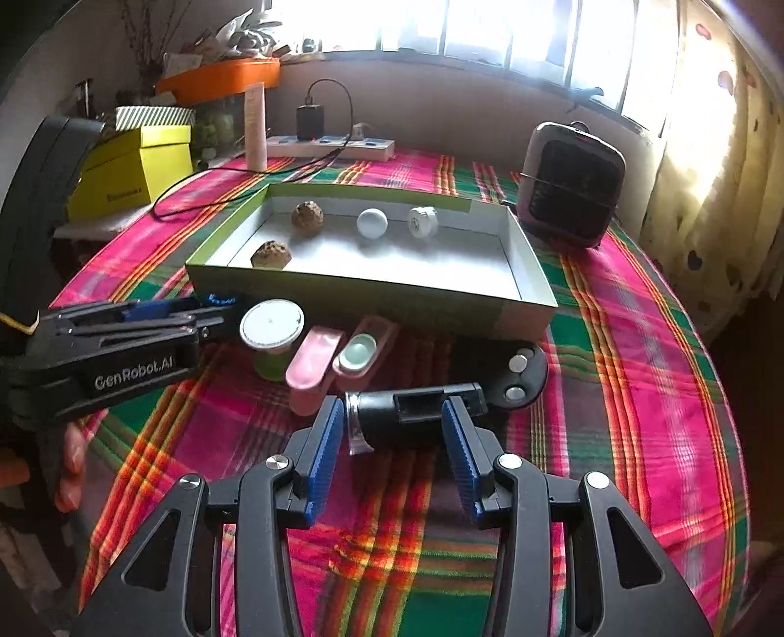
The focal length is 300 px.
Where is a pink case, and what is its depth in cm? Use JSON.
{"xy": [308, 375], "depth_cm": 13.3}
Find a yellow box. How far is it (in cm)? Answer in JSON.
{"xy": [159, 149], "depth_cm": 30.9}
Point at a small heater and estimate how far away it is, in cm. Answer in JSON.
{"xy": [573, 173], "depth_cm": 24.6}
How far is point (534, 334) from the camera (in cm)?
17.5
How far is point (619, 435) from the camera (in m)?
0.141
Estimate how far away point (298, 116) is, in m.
0.417
